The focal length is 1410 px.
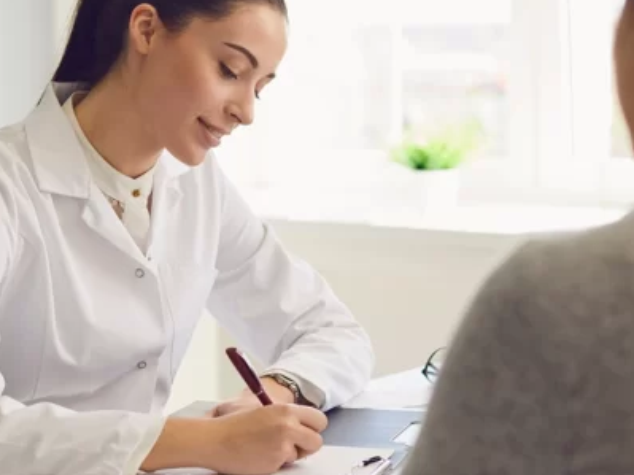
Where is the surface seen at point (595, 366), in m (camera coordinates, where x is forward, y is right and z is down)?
(0.69, 0.14, 0.06)

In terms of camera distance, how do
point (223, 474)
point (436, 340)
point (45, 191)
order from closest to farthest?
point (223, 474) < point (45, 191) < point (436, 340)

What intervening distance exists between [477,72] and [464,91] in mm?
53

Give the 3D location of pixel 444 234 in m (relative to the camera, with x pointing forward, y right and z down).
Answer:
(2.87, 0.26, -0.01)

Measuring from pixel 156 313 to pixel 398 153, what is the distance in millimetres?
1260

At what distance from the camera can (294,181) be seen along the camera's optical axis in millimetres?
3436

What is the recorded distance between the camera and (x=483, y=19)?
10.4 ft

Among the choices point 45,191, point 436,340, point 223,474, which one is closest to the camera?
point 223,474

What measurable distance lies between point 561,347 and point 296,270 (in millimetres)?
1432

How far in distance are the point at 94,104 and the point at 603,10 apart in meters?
1.38

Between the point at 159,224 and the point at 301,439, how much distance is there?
564 millimetres

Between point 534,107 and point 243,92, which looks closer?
point 243,92

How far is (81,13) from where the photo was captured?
1.93m

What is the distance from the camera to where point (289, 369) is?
1.82 meters

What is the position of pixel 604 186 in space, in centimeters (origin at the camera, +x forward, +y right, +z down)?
(298, 61, -11)

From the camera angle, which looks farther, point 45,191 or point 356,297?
point 356,297

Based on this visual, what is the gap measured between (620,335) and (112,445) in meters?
0.83

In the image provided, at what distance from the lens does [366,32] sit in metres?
3.32

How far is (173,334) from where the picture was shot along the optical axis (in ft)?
6.37

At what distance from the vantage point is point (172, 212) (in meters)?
2.00

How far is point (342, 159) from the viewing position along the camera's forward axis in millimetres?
3375

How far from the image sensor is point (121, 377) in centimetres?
188

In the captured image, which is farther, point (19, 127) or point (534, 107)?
point (534, 107)
